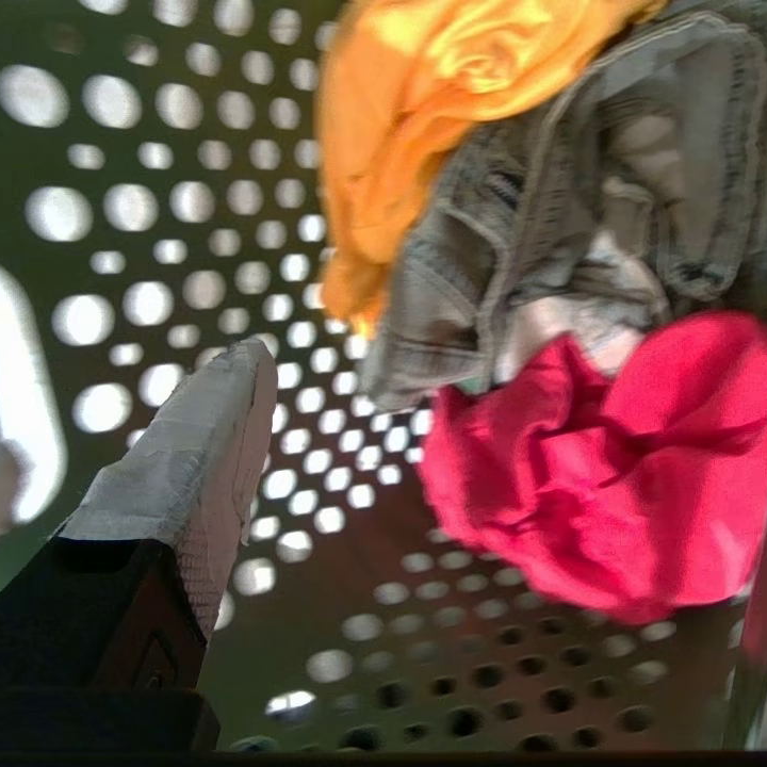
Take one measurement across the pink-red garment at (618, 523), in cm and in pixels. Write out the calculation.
Physical size ≈ 13.5 cm
Endpoints: (595, 370), (634, 622)
Size in pixels = sqrt((634 - 595)^2 + (622 - 370)^2) = 255 px
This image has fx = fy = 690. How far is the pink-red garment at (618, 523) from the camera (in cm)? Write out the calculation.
Depth = focal length * physical size / size in pixels = 690 * 13.5 / 255 = 36.5 cm
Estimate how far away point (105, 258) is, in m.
0.275
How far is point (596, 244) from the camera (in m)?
0.385
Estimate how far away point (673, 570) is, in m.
0.338
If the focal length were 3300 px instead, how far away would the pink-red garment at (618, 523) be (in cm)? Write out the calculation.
Depth = focal length * physical size / size in pixels = 3300 * 13.5 / 255 = 174.7 cm
